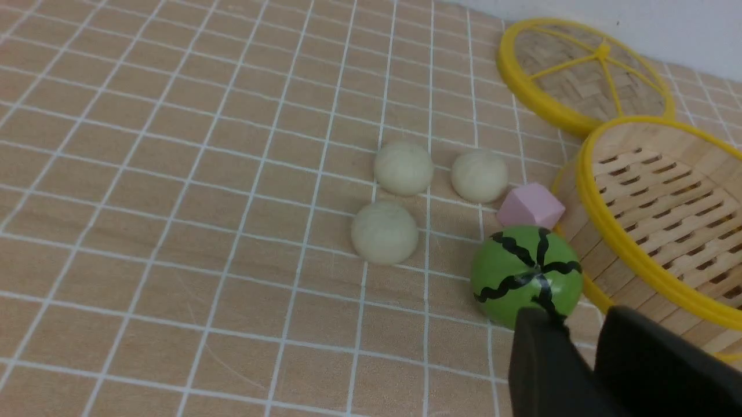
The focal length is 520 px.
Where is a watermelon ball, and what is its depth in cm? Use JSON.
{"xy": [527, 277], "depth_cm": 33.6}
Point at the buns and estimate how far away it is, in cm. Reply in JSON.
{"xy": [385, 231], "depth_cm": 37.4}
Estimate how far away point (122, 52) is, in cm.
47.5
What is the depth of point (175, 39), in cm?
50.5
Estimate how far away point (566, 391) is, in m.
0.086
